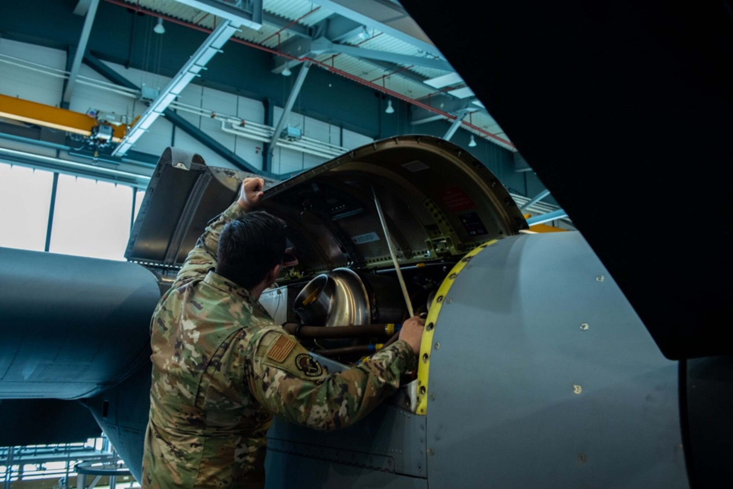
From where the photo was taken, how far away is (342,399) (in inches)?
79.7

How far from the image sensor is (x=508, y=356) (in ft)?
5.88

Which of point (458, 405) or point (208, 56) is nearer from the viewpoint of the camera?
point (458, 405)

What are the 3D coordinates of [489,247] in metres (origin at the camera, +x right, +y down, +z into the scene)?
(0.49, 0.01, 2.28)

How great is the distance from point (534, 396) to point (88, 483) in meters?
10.0

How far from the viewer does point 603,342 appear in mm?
1615

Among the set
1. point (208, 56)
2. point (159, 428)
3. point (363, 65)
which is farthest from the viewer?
point (363, 65)

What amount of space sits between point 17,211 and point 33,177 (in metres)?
0.74

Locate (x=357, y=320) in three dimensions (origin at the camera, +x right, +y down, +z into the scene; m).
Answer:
(-0.05, 0.40, 3.01)

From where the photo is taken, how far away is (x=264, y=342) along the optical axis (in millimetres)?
2148

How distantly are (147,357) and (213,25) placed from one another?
10.0 m

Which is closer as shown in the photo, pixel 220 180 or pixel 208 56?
pixel 220 180

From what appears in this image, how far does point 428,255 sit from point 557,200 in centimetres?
200

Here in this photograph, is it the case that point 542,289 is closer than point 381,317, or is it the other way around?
point 542,289

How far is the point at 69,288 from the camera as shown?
3268 millimetres

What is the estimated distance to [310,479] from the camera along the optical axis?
95.6 inches

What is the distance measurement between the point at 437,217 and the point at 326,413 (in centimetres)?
125

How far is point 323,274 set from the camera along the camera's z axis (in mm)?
3271

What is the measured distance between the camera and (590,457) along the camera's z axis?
1542 millimetres

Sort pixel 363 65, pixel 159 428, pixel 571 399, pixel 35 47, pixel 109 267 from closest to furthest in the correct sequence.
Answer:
pixel 571 399, pixel 159 428, pixel 109 267, pixel 35 47, pixel 363 65

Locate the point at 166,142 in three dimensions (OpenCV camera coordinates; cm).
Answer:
(-438, -224, 1247)

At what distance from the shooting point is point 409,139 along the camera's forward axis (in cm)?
249

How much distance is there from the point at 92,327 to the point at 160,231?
1.02 metres
